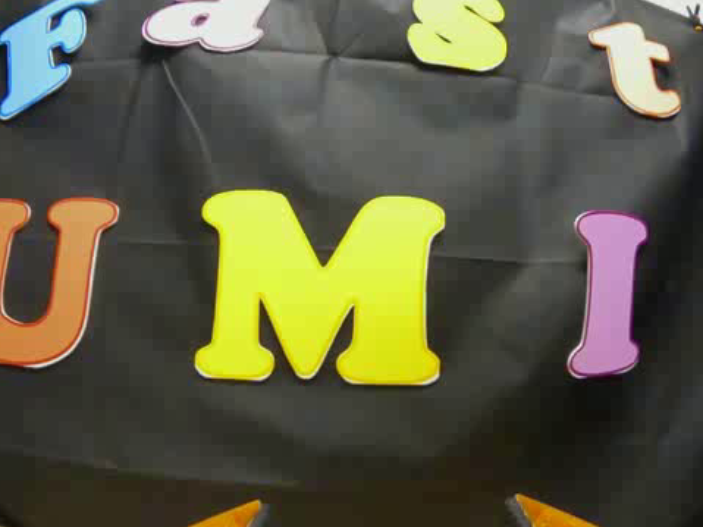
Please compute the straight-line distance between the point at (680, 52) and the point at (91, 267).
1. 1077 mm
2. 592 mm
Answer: 1
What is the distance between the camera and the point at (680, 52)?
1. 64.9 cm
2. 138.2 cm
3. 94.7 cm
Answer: 1
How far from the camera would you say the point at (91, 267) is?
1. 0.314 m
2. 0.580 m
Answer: 2
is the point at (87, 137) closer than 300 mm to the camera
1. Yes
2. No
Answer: 2
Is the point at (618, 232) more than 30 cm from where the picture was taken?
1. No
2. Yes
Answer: 2
